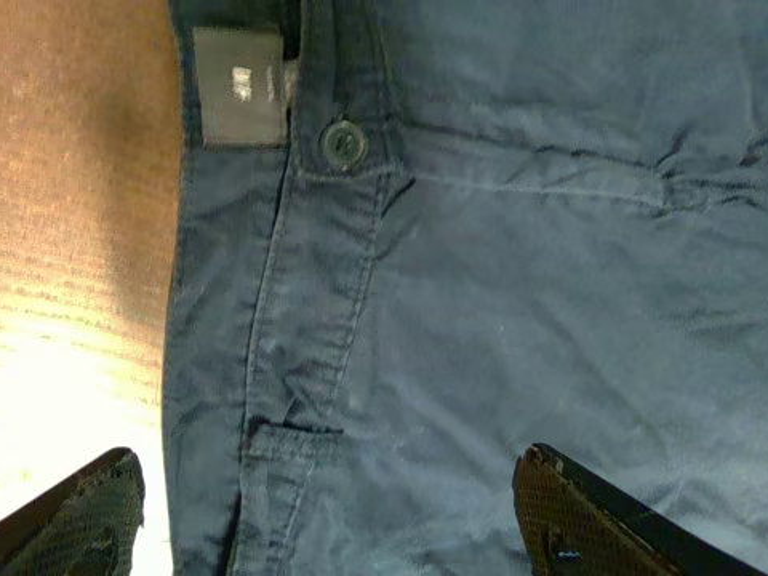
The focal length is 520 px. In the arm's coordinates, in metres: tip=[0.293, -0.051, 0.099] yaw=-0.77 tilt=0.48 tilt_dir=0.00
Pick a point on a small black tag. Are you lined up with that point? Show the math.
Small black tag: pixel (239, 55)
Going straight down, the gripper lands at: (225, 341)
Error right in the picture ≈ 0.004 m
Error up in the picture ≈ 0.105 m
Picture right, in the arm's axes = (cos(yaw), sin(yaw)) = (cos(-0.77), sin(-0.77)) = (0.718, -0.696)
Picture up, in the arm's axes = (-sin(yaw), cos(yaw)) = (0.696, 0.718)
Move = error right × picture right + error up × picture up = 0.004 × (0.718, -0.696) + 0.105 × (0.696, 0.718) = (0.076, 0.073) m
Goal = tip + move = (0.293, -0.051) + (0.076, 0.073) = (0.369, 0.022) m
Distance to move = √(0.076² + 0.073²) = 0.105 m
Lined up (within 0.02 m)? 0.105 ≥ 0.02, so no
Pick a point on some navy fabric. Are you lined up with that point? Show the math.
Navy fabric: pixel (452, 303)
Going straight down, the gripper lands at: (225, 341)
Error right in the picture ≈ 0.098 m
Error up in the picture ≈ 0.011 m
Picture right, in the arm's axes = (cos(yaw), sin(yaw)) = (cos(-0.77), sin(-0.77)) = (0.718, -0.696)
Picture up, in the arm's axes = (-sin(yaw), cos(yaw)) = (0.696, 0.718)
Move = error right × picture right + error up × picture up = 0.098 × (0.718, -0.696) + 0.011 × (0.696, 0.718) = (0.078, -0.060) m
Goal = tip + move = (0.293, -0.051) + (0.078, -0.060) = (0.371, -0.111) m
Distance to move = √(0.078² + (-0.060)²) = 0.098 m
Lined up (within 0.02 m)? 0.098 ≥ 0.02, so no
